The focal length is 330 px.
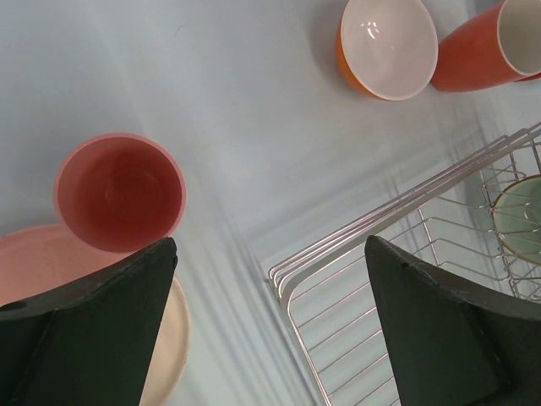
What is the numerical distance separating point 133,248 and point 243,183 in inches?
5.70

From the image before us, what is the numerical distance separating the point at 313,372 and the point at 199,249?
192 millimetres

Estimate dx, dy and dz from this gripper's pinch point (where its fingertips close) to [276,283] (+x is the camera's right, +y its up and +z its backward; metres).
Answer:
(0.005, -0.066, -0.204)

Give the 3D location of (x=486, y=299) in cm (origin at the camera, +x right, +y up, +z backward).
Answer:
(5.0, -2.2, -7.7)

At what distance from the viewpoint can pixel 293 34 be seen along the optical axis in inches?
13.79

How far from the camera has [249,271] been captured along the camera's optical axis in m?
0.343

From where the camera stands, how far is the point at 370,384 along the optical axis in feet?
1.306

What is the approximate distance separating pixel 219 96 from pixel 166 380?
0.280 m

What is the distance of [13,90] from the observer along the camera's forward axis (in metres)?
0.272

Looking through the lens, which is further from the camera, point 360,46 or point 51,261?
point 360,46

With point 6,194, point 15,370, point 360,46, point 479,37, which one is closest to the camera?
point 15,370

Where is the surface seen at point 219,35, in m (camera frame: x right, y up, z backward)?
(-0.054, 0.169, -0.325)

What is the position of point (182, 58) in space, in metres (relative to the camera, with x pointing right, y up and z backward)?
(-0.087, 0.141, -0.314)

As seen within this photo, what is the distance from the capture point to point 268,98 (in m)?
0.344

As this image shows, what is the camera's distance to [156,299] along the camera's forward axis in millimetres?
127

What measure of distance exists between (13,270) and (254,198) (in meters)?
0.217

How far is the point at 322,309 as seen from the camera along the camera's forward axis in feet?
1.225

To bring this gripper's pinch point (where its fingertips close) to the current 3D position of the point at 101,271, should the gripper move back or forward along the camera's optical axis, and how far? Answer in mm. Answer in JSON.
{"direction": "back", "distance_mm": 47}

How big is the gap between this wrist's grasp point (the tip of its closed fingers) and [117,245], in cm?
13.0

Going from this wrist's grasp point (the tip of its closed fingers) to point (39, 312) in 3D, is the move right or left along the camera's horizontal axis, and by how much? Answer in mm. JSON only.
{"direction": "left", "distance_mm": 47}

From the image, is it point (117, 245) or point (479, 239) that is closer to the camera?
point (117, 245)

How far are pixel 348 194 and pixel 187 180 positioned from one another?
180 mm

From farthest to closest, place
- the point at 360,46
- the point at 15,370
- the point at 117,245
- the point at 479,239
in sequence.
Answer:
the point at 479,239, the point at 360,46, the point at 117,245, the point at 15,370

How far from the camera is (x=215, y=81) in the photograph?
0.325 meters

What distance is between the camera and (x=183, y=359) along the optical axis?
0.316 metres

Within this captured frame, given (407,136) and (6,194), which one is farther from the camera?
(407,136)

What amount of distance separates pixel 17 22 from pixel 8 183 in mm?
134
